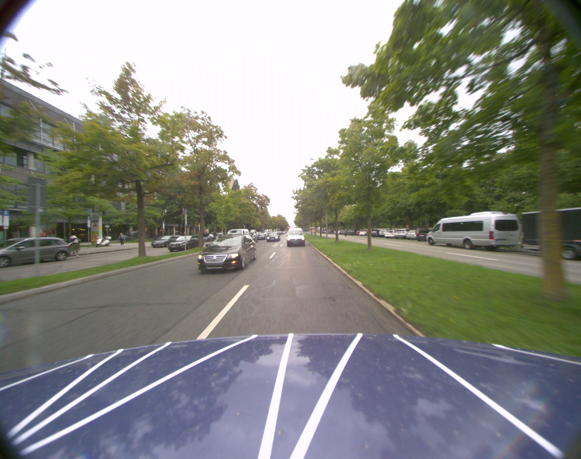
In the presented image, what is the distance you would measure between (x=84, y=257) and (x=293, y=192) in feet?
81.9

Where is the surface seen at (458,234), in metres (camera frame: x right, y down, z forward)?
(13.70, 0.22, 16.70)

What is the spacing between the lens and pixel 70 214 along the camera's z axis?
21.5 metres

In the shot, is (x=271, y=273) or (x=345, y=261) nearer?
(x=271, y=273)

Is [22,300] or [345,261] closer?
[22,300]

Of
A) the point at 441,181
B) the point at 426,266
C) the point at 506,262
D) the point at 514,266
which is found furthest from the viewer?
the point at 441,181

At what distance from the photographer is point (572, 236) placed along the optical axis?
1004 cm

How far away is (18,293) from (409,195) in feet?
125

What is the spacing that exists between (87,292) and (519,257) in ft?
67.3

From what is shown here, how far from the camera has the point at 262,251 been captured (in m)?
16.7

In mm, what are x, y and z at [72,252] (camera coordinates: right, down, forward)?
(-16027, 1520, 14893)

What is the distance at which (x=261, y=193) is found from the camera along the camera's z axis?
37.5 meters

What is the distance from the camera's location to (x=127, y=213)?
32750mm

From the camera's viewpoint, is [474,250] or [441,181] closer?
[474,250]

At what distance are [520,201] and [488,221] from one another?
3225 cm

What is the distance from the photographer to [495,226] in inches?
542

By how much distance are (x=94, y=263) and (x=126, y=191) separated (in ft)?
18.8

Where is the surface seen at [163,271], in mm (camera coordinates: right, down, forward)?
(-6032, 1852, 9595)

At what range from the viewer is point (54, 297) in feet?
19.3

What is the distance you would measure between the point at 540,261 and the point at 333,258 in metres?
7.21

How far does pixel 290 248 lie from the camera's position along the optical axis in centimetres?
1943

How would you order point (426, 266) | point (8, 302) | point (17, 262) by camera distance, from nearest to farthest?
1. point (8, 302)
2. point (426, 266)
3. point (17, 262)

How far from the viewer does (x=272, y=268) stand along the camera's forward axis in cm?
903
